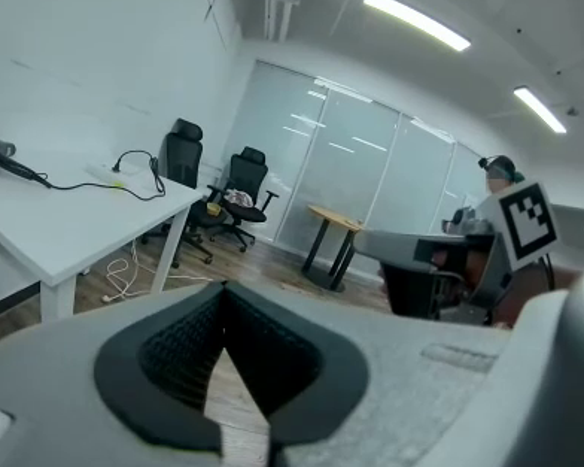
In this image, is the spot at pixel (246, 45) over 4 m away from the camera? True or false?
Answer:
false
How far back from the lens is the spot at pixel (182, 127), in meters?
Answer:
1.635 m
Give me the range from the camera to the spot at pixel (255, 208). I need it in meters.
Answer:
2.739 m
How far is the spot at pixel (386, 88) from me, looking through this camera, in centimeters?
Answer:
282.8 cm
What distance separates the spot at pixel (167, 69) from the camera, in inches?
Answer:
42.1 in
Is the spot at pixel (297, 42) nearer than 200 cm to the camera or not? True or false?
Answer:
false
